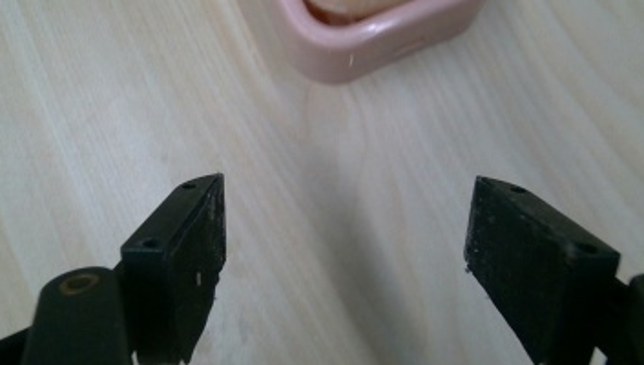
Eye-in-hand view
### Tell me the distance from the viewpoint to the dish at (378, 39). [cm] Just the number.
13.6

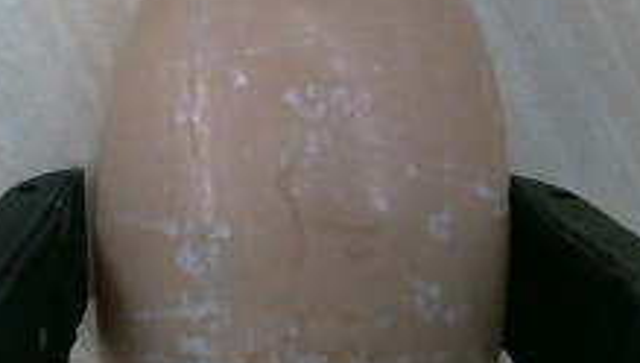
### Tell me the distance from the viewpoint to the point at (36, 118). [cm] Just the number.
9.8

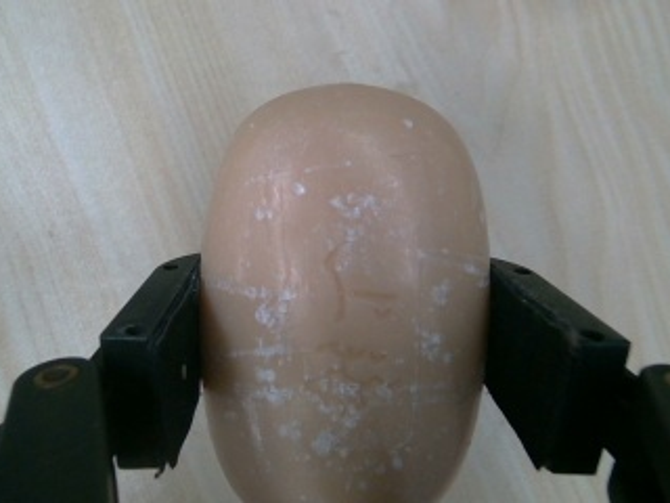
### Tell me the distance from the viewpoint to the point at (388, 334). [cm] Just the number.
7.4

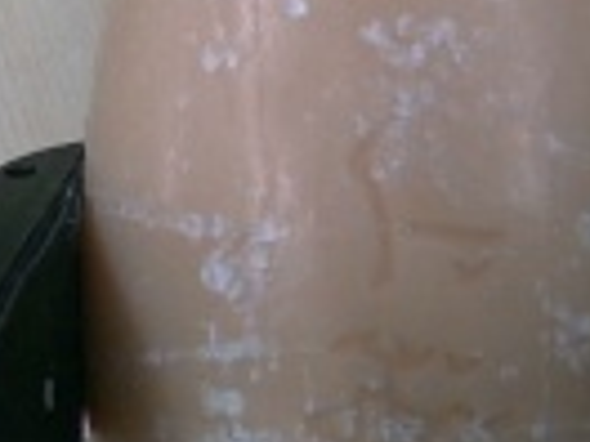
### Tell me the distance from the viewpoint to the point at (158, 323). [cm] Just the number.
7.8

